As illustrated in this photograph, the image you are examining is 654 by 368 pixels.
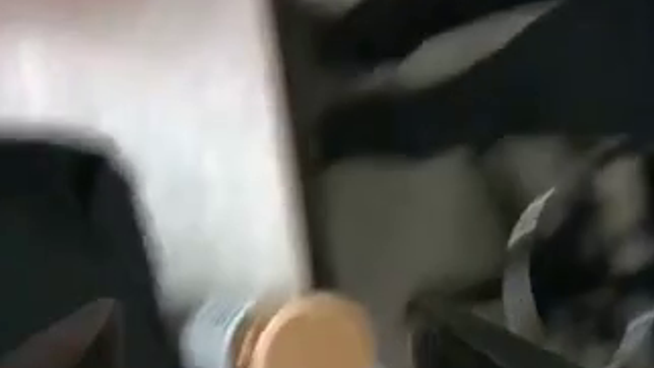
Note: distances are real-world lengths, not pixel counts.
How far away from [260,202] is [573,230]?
147.6 cm

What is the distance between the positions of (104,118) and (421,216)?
49.90 inches

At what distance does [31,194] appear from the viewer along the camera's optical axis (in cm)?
29.5

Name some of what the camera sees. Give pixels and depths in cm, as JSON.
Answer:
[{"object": "tan-topped spice jar", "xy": [297, 366], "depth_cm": 27.9}]

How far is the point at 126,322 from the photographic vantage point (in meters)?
0.311

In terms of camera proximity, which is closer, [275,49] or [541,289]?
[275,49]

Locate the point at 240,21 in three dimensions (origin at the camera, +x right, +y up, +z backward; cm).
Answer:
(-5.3, 9.7, -39.5)

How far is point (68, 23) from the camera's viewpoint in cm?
33.3

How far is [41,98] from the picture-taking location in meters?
0.323

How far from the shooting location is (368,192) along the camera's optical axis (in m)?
1.475

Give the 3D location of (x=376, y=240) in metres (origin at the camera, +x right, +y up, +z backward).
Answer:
(0.103, -0.126, -1.481)

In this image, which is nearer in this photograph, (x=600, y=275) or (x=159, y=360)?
(x=159, y=360)

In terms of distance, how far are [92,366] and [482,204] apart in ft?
5.404

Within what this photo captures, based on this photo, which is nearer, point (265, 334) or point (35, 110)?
point (265, 334)

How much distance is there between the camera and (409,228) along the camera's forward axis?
60.45 inches

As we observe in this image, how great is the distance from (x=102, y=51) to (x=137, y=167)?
0.213 ft

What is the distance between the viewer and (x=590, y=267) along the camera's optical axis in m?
1.732

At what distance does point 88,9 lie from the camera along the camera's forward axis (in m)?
0.340
